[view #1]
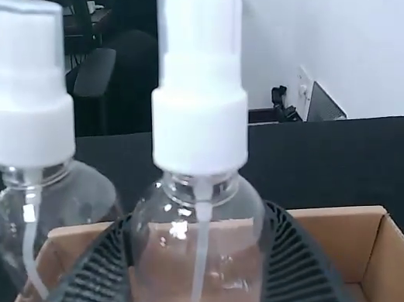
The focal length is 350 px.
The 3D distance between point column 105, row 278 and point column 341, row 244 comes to 11.9 centimetres.
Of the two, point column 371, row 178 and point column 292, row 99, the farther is point column 292, row 99.
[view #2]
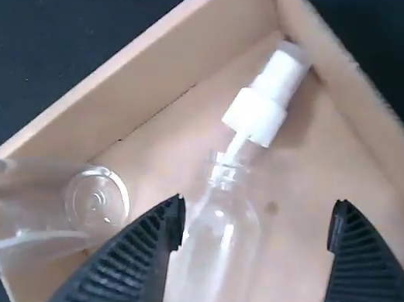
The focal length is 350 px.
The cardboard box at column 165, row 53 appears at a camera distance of 14.7 centimetres.
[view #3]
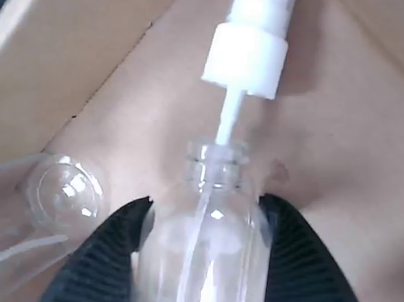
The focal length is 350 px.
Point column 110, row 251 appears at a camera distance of 10.1 centimetres.
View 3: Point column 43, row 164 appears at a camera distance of 16.8 centimetres.
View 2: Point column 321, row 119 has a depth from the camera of 16.3 centimetres.
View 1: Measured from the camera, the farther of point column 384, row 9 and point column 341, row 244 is point column 384, row 9.
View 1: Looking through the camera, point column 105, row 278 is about 9.3 centimetres away.
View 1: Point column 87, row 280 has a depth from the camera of 9.1 centimetres.
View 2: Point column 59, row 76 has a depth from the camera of 20.5 centimetres.
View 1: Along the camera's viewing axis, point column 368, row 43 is 85.7 centimetres out.
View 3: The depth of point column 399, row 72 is 11.5 centimetres.
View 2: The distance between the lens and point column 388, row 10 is 15.5 centimetres.
